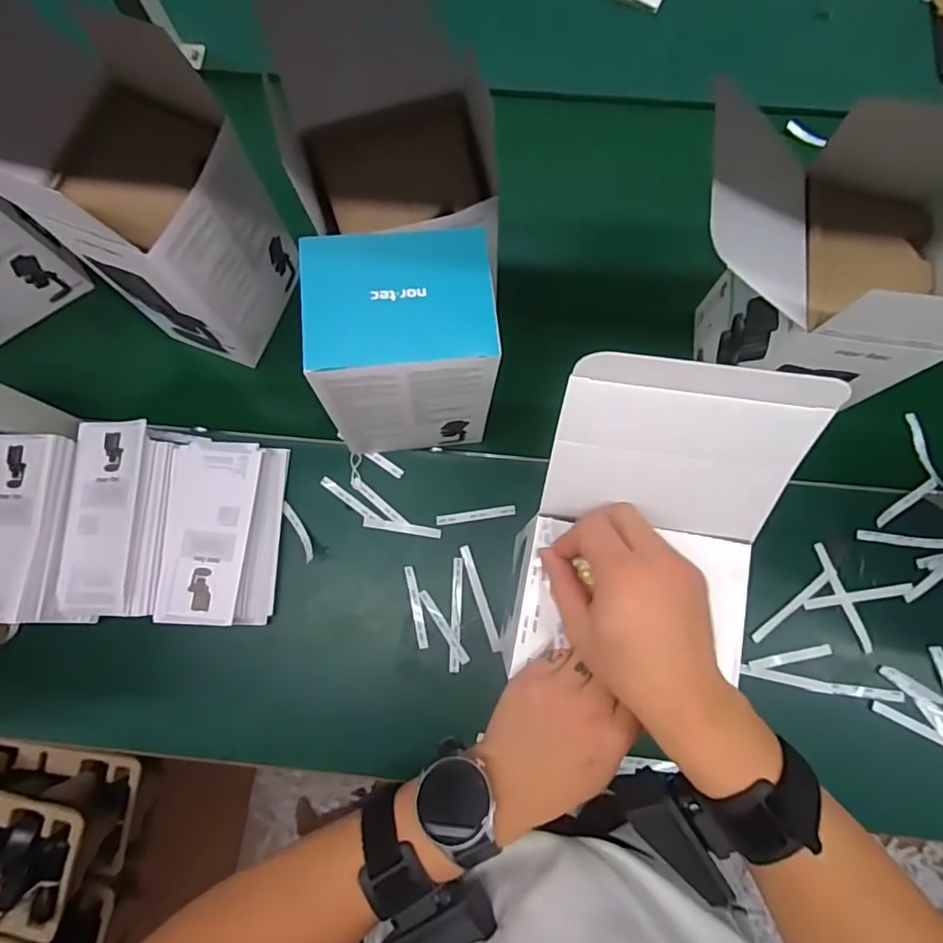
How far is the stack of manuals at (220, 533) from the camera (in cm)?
59.3
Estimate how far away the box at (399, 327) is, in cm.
53.2
